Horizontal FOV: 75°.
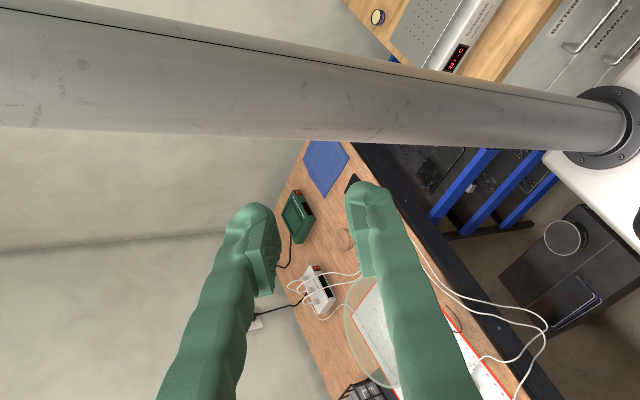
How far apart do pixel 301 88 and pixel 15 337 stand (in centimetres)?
124.9

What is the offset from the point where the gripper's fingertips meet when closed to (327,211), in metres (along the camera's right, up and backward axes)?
(0.025, -0.024, -1.055)

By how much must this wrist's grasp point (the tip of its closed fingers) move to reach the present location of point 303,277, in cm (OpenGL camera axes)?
(-4.6, -22.3, -107.9)

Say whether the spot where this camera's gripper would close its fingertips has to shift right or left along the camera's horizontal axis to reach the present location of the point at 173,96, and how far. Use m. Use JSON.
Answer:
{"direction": "left", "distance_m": 0.059}

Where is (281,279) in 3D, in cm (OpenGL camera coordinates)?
(-13.7, -28.3, -148.7)

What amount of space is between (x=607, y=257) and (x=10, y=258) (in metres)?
1.642

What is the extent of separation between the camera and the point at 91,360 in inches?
44.04

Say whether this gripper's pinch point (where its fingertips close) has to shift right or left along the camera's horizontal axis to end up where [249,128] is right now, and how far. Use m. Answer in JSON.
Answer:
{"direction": "left", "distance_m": 0.032}

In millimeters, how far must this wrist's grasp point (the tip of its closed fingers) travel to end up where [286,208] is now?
1184

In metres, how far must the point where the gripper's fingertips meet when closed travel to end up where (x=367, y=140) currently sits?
0.103

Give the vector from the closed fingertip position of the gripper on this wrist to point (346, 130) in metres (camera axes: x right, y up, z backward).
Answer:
(0.018, 0.049, -0.065)

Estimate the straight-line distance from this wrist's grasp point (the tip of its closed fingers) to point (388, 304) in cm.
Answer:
7.8

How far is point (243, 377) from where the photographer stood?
124.3 centimetres

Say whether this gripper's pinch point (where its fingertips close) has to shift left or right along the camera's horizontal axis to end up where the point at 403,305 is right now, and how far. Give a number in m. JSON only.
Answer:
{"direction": "right", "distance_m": 0.022}

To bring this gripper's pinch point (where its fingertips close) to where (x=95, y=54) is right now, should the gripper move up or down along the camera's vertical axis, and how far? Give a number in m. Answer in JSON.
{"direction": "up", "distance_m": 0.064}

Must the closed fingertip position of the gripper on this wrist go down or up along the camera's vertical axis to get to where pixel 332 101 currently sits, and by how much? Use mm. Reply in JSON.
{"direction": "up", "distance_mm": 61}

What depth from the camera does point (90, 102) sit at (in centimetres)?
16.2

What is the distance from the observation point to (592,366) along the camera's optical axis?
1.319 metres

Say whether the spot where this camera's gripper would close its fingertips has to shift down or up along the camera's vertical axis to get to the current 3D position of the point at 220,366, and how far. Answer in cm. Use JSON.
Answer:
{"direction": "down", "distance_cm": 2.7}

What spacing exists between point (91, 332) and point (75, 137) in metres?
0.540
